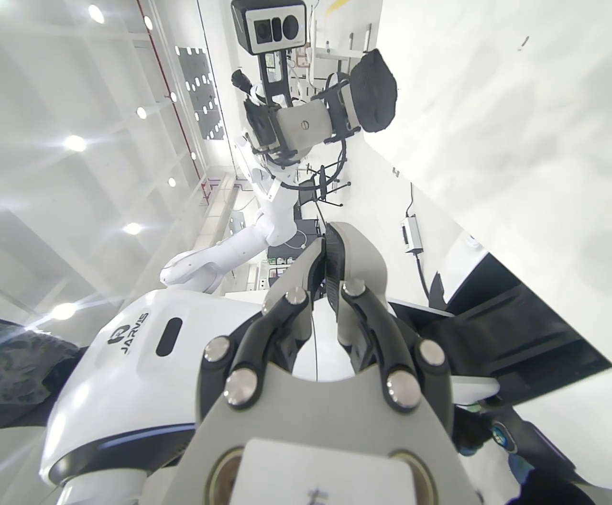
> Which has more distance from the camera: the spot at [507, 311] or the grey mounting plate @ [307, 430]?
spot at [507, 311]
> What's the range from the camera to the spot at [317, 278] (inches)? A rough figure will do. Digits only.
4
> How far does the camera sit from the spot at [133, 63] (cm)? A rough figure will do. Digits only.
453
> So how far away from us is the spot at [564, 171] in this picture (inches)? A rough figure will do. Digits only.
8
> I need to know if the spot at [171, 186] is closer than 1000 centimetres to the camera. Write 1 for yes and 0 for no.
1
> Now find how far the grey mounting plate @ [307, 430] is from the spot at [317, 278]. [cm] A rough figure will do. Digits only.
6
